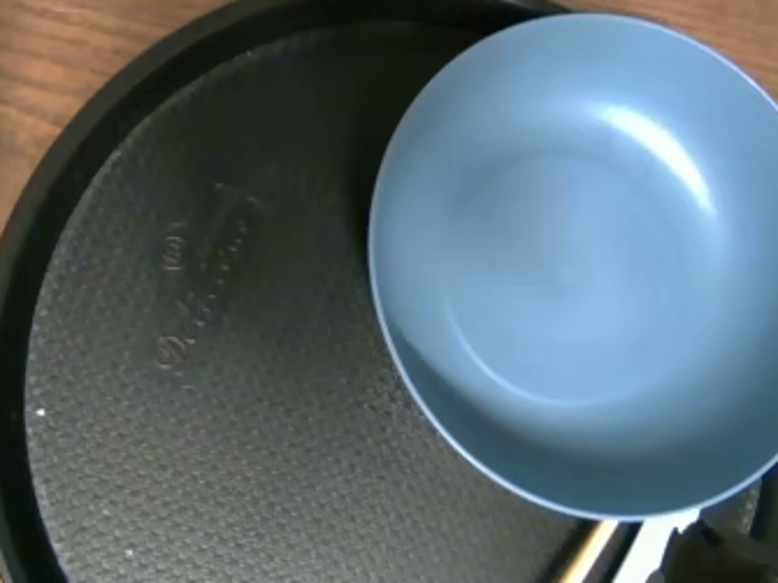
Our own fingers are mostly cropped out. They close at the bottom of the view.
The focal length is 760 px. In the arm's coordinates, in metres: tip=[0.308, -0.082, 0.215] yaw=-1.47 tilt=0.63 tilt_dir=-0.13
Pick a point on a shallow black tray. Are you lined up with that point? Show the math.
Shallow black tray: pixel (265, 558)
Where the gripper would land if lowered vertically: (222, 457)
Gap right in the image ≈ 0.019 m
Gap up in the image ≈ -0.040 m
Image right, in the arm's axes = (cos(yaw), sin(yaw)) = (cos(-1.47), sin(-1.47)) = (0.101, -0.995)
Image up, in the arm's axes = (-sin(yaw), cos(yaw)) = (0.995, 0.101)
Move = gap right × image right + gap up × image up = 0.019 × (0.101, -0.995) + (-0.040) × (0.995, 0.101) = (-0.038, -0.023) m
New position = tip + move = (0.308, -0.082) + (-0.038, -0.023) = (0.270, -0.105) m
Length of the move = √((-0.038)² + (-0.023)²) = 0.044 m
Lined up (within 0.02 m)? 0.044 ≥ 0.02, so no
